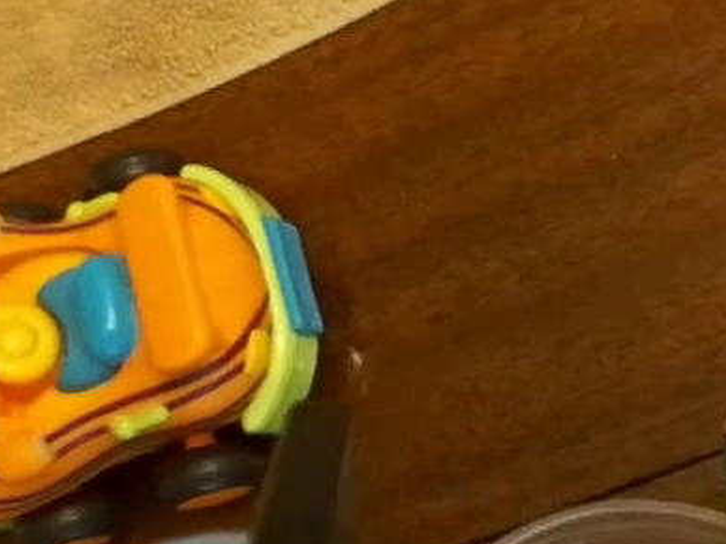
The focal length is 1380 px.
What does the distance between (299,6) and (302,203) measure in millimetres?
57

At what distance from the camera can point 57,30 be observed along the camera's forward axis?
419mm

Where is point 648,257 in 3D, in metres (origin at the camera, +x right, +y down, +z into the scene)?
(0.074, -0.004, 0.353)

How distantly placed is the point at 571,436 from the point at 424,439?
40 millimetres

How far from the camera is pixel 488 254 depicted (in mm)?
369

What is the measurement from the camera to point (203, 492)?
355 millimetres

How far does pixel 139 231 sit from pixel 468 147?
9.5cm

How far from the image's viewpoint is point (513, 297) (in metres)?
0.36

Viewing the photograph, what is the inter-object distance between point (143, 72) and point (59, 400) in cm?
11.5

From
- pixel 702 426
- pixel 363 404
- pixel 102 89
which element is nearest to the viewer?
pixel 702 426

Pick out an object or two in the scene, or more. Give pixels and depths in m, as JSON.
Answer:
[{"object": "orange toy car", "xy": [105, 346], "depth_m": 0.334}]

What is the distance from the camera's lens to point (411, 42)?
1.269 ft

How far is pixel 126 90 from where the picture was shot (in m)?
0.41

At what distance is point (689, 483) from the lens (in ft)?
1.11

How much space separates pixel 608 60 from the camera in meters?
0.36

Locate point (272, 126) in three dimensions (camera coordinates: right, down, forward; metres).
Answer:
(-0.025, -0.042, 0.397)

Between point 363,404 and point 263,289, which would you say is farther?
point 363,404

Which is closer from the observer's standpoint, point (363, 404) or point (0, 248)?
point (0, 248)
